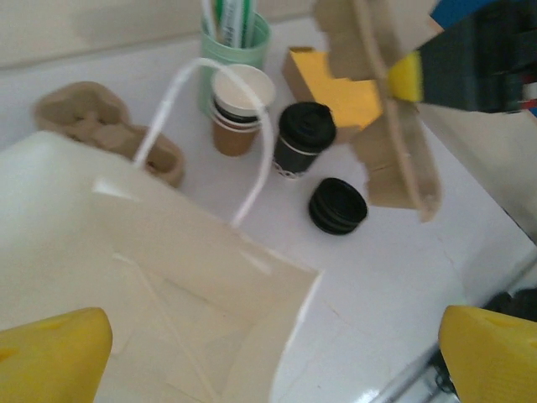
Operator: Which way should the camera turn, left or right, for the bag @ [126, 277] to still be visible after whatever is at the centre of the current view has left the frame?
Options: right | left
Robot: left
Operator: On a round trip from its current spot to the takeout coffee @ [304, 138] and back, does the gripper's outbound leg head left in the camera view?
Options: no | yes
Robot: no
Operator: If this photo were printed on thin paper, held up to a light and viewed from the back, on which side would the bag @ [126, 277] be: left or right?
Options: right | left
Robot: right
